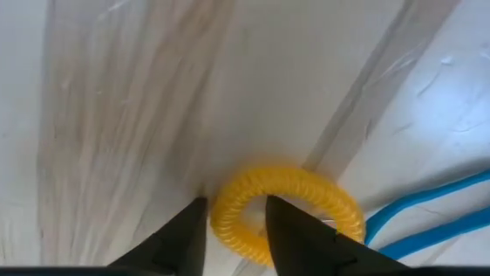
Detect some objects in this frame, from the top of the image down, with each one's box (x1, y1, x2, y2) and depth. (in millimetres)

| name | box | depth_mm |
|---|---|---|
| yellow ring | [211, 166, 365, 266] | 95 |
| blue cord | [364, 169, 490, 259] | 114 |

